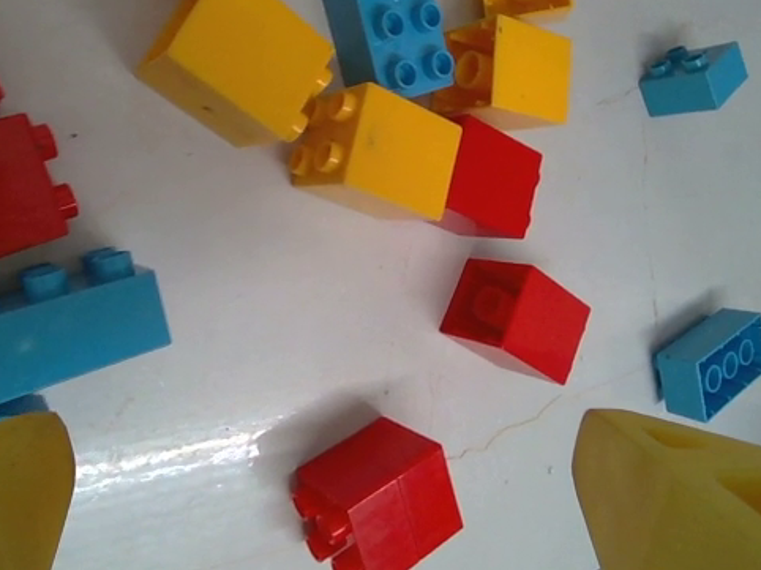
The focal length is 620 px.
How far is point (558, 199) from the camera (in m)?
0.270
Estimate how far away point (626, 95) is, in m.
0.294
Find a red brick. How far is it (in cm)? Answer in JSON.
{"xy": [374, 498], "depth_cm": 18.3}
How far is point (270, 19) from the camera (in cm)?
16.4
